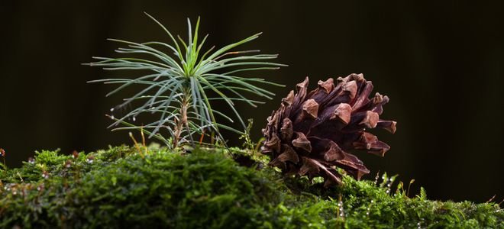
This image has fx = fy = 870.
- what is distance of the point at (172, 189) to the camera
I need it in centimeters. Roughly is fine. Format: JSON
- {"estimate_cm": 33}
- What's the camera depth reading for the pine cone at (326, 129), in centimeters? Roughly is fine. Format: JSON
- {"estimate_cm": 38}
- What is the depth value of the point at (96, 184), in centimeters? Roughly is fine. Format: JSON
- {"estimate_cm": 33}
